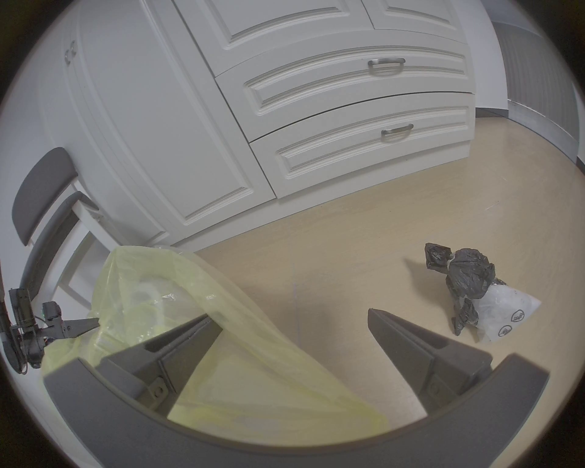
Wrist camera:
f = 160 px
For this image, determine the depth of the point at (375,160). (Unit: cm) A rough figure will do. Answer in a sentence.
The camera is 41cm from the point at (375,160).
i need the depth for the point at (362,277)
(Unit: cm) A rough figure will do. Tell me briefly.
30cm or so.
the depth at the point at (178,203), in cm? A rough figure will do. Answer in a sentence.
I'd estimate 45cm.
From where this photo was taken, how far away is the point at (408,248), in cm? A rough figure will do. Tell me briefly.
About 29cm.
How far apart, point to point, are the point at (292,176) and the point at (408,248), in cm? A rough figure will do. Tell me briefly.
Straight line: 35cm.
From the camera, how far is the point at (313,142), in cm? A rough figure will do. Tell me briefly.
Estimated at 37cm.
What's the depth to the point at (176,242), in cm? A rough figure will do. Tell me briefly.
Maybe 56cm.
